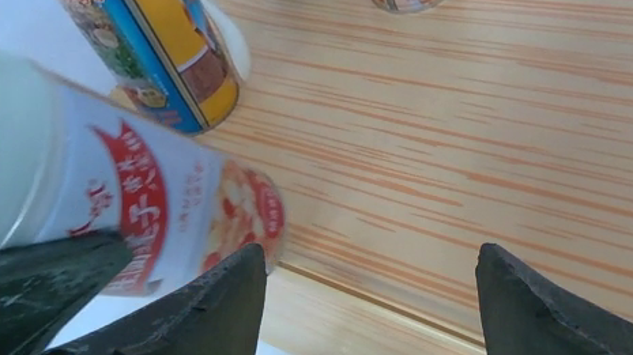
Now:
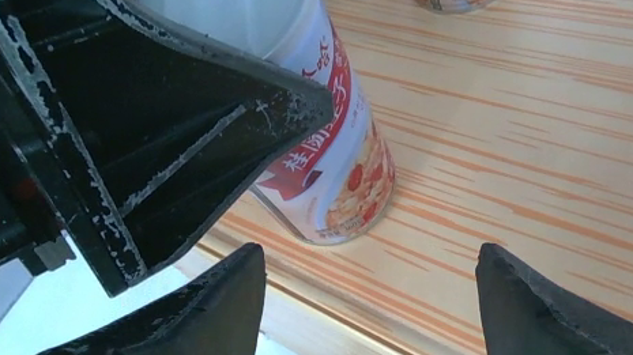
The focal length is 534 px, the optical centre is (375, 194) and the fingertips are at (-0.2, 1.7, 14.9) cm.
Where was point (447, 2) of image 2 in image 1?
[402, 2]
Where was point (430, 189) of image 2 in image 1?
[394, 164]
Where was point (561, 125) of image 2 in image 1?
[506, 103]
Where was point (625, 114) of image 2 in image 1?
[560, 90]
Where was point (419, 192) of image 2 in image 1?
[384, 167]
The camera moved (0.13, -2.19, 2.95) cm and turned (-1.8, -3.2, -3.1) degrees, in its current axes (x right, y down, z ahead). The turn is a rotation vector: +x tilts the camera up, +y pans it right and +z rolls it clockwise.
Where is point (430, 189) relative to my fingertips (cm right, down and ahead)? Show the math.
Match in image 1: (394, 164)
Lens distortion: small
Corrected for the turn = (394, 164) rotated by (1.8, 3.2, 3.1) degrees = (426, 149)
Parallax in y = 149 - 189 = -40 px
Pixels from centre = 149 - 194 = -45 px
Depth = (focal length * move down - pixels from centre * move ahead) / parallax = (534 * (-2.19) - (-45) * 2.95) / (-40) = (-1169.46 - (-132.75)) / (-40) = -1036.71 / (-40) = 25.9 cm
Right of the camera = (x - centre x) * depth / focal length = (430 - 375) * 25.9 / 534 = 2.7 cm
Down from the camera = (y - centre y) * depth / focal length = (189 - 194) * 25.9 / 534 = -0.2 cm
From the fingertips = (right, down, depth) - fingertips = (2.7, -0.2, 25.9) - (-0.2, 1.7, 14.9) = (2.9, -1.9, 11.0) cm
Between the fingers? no
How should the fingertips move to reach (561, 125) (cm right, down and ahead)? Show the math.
Match in image 1: (506, 103)
Lens distortion: small
Corrected for the turn = (506, 103) rotated by (1.8, 3.2, 3.1) degrees = (544, 92)
Parallax in y = 92 - 125 = -33 px
Pixels from centre = 92 - 194 = -102 px
Depth = (focal length * move down - pixels from centre * move ahead) / parallax = (534 * (-2.19) - (-102) * 2.95) / (-33) = (-1169.46 - (-300.9)) / (-33) = -868.56 / (-33) = 26.3 cm
Right of the camera = (x - centre x) * depth / focal length = (561 - 375) * 26.3 / 534 = 9.2 cm
Down from the camera = (y - centre y) * depth / focal length = (125 - 194) * 26.3 / 534 = -3.4 cm
From the fingertips = (right, down, depth) - fingertips = (9.2, -3.4, 26.3) - (-0.2, 1.7, 14.9) = (9.4, -5.1, 11.4) cm
Between the fingers? no
